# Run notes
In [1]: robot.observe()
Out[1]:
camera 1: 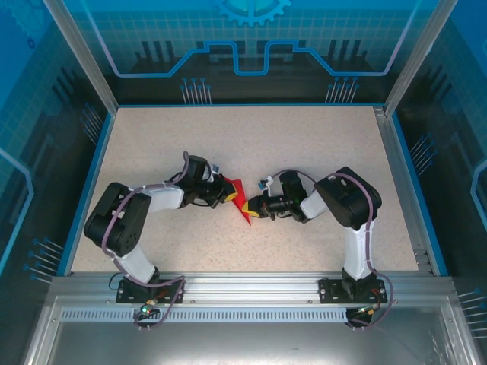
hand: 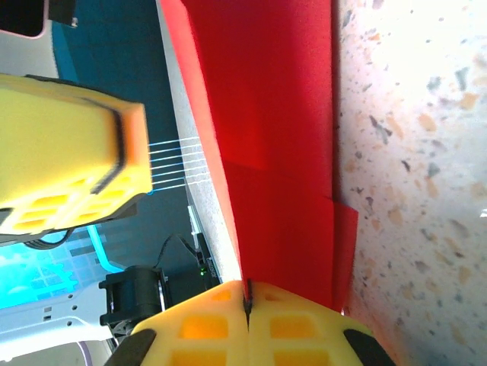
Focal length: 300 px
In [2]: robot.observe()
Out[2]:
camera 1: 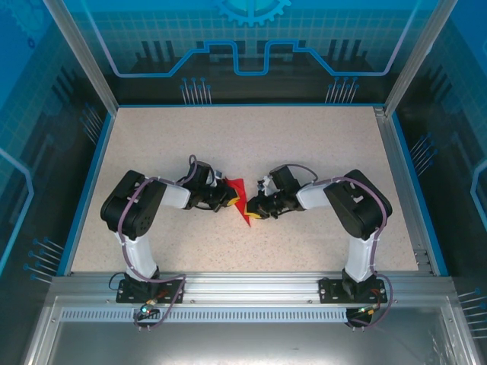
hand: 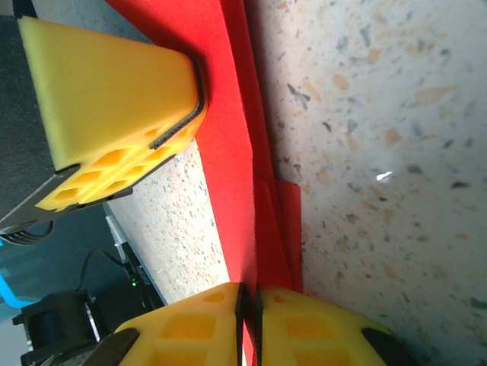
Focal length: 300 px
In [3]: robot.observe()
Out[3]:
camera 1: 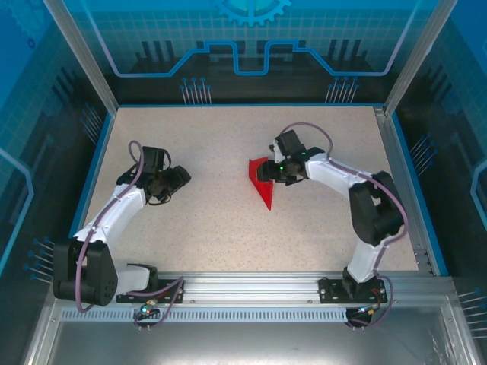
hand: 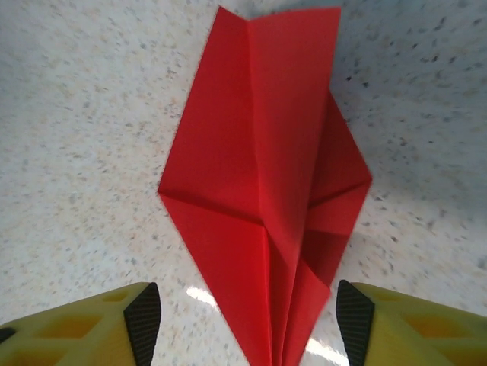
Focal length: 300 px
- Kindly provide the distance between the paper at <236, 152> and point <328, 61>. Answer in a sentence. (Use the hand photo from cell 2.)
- The direct distance between the paper at <236, 152> and point <328, 61> works out to 34 millimeters.
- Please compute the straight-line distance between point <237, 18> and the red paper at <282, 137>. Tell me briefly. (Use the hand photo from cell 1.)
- Straight-line distance, point <237, 18> to the red paper at <282, 137>: 29 millimeters.
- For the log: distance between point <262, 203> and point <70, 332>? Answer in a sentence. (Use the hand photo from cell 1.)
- The straight-line distance between point <262, 203> and point <70, 332> is 393 millimeters.
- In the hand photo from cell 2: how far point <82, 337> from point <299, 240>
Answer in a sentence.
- The 3D distance between point <82, 337> and point <299, 240> comes to 372 millimeters.
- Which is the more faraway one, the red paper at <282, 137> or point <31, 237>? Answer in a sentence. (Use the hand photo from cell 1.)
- Between the red paper at <282, 137> and point <31, 237>, the greater distance from the camera belongs to point <31, 237>.
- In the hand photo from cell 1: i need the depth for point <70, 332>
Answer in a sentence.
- The camera's distance to point <70, 332> comes out to 359 millimeters.
